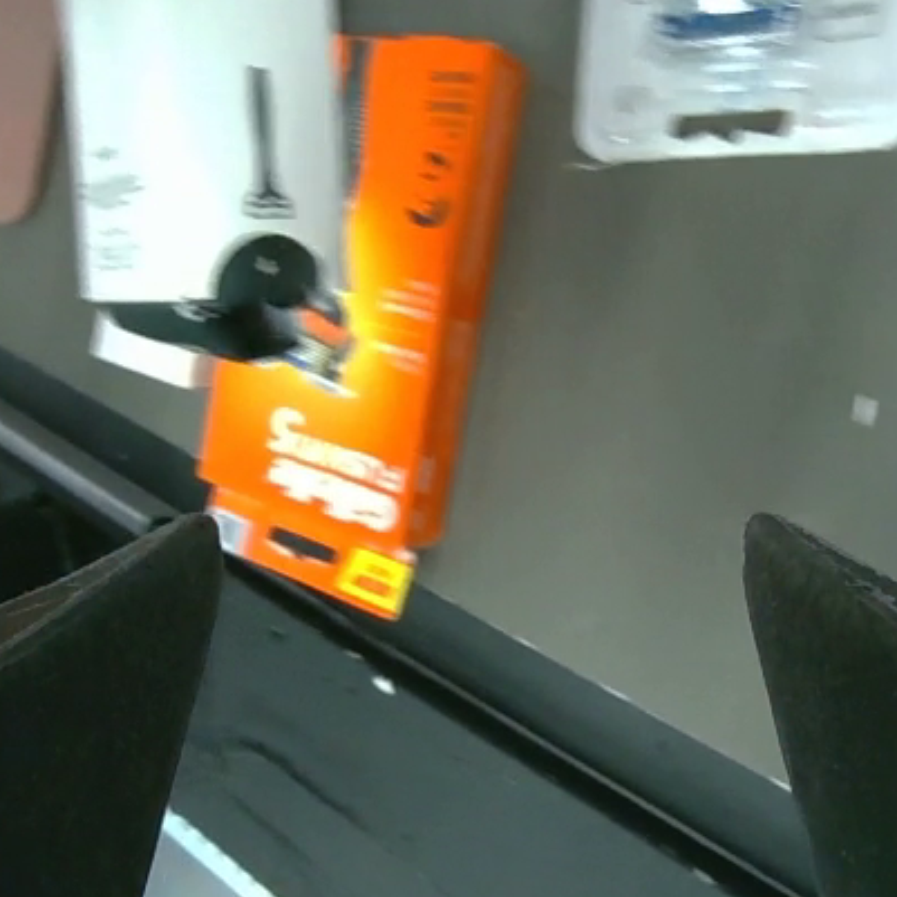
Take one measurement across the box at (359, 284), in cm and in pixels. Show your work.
Real size ≈ 20.2 cm
Opposite edges: (305, 584), (405, 38)
Apparent size = √((405 - 305)² + (584 - 38)²) = 555 px
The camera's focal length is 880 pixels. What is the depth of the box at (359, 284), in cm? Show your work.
Depth = focal length × real size / apparent size = 880 × 20.2 / 555 = 32.0 cm
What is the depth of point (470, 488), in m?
0.322
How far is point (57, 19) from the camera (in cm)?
40.9
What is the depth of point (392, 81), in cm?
30.5
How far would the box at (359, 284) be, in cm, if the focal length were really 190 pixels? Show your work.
Depth = focal length × real size / apparent size = 190 × 20.2 / 555 = 6.9 cm
